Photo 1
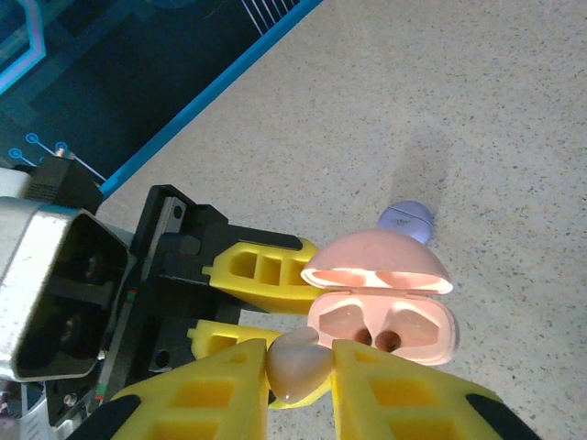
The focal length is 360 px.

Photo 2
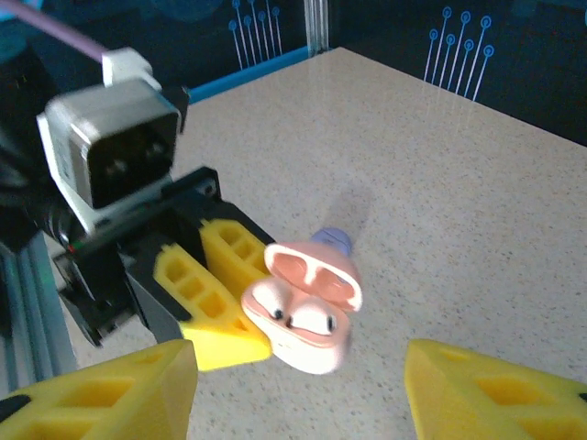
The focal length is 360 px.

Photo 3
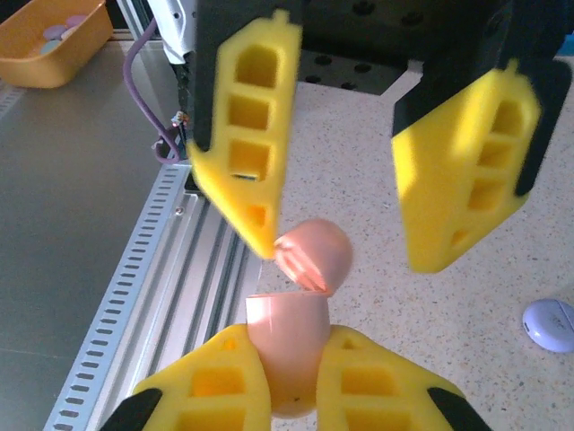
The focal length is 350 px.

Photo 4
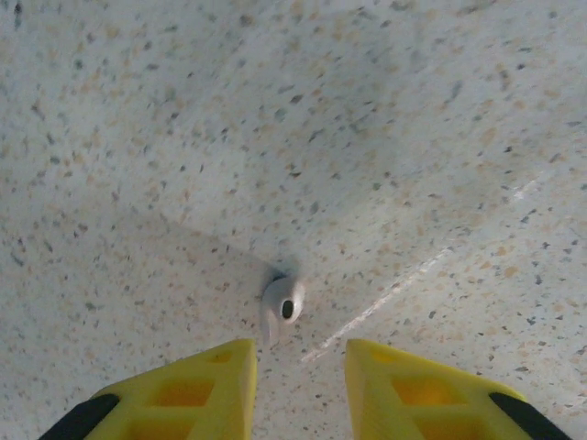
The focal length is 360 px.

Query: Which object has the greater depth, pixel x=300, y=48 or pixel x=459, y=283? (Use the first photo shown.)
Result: pixel x=300, y=48
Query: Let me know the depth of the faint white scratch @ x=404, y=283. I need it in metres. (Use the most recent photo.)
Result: Close to 0.125 m.
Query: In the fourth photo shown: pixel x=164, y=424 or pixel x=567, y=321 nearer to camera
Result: Pixel x=164, y=424 is closer to the camera.
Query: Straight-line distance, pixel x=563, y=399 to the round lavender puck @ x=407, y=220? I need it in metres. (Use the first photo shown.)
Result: My estimate is 0.163 m.
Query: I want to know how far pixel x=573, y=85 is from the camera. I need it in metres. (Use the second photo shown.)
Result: Pixel x=573, y=85 sits about 0.502 m away.
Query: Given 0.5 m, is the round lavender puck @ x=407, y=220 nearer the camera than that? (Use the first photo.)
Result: Yes.
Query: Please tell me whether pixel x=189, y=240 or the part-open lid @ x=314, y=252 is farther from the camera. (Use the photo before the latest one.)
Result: The more distant is pixel x=189, y=240.
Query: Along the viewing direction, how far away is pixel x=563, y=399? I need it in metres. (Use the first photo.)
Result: Roughly 0.223 m.
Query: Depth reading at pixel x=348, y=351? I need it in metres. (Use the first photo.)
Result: Pixel x=348, y=351 sits about 0.081 m away.
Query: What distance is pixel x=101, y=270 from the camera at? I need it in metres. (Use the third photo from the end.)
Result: The depth is 0.165 m.
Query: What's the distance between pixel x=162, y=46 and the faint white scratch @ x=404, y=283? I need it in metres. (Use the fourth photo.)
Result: Looks like 0.107 m.
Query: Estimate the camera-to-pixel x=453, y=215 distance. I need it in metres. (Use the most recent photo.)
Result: About 0.114 m from the camera.
